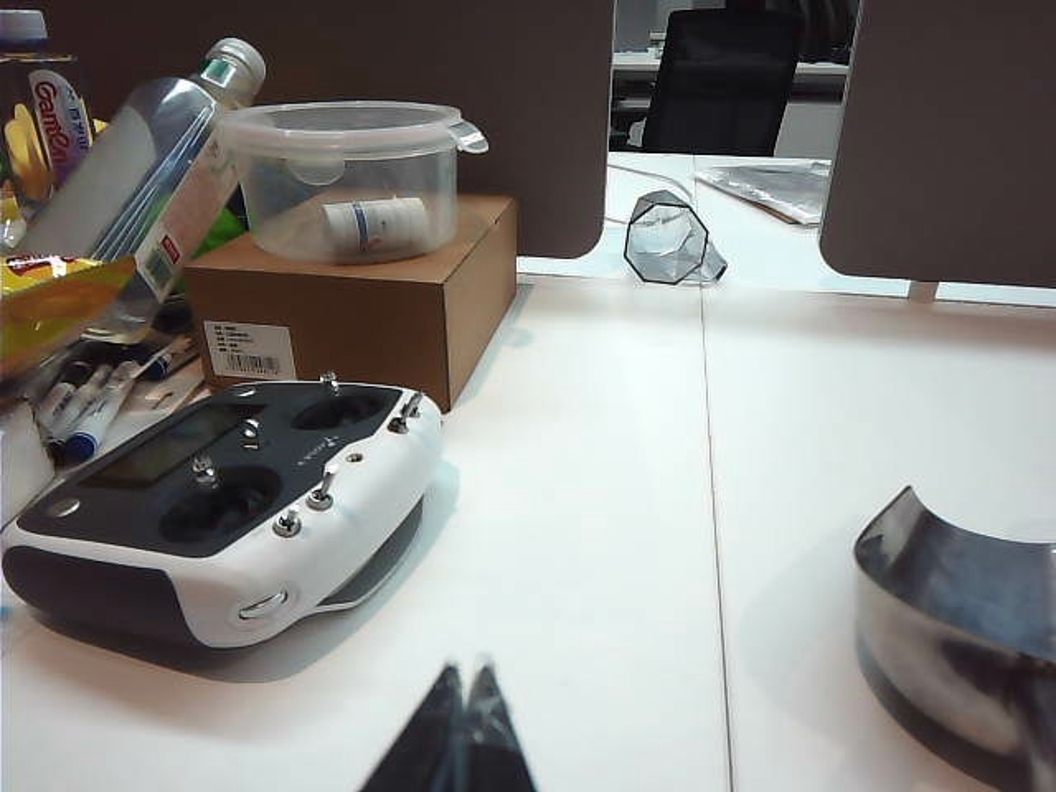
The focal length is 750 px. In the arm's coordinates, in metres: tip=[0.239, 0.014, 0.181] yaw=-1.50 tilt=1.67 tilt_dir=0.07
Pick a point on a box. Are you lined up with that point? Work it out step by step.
Box: pixel (408, 322)
Going straight down, the gripper lands: below the image
Offset right in the image ~ -0.075 m
Offset up in the image ~ 0.373 m
Image right, in the arm's axes = (cos(yaw), sin(yaw)) = (cos(-1.50), sin(-1.50)) = (0.071, -0.997)
Image up, in the arm's axes = (-sin(yaw), cos(yaw)) = (0.997, 0.071)
Move = offset right * image right + offset up * image up = -0.075 * (0.071, -0.997) + 0.373 * (0.997, 0.071) = (0.367, 0.101) m
New position = tip + move = (0.239, 0.014) + (0.367, 0.101) = (0.606, 0.115) m
Distance to move = sqrt(0.367**2 + 0.101**2) = 0.381 m
Lined up (within 0.02 m)? 0.381 >= 0.02, so no
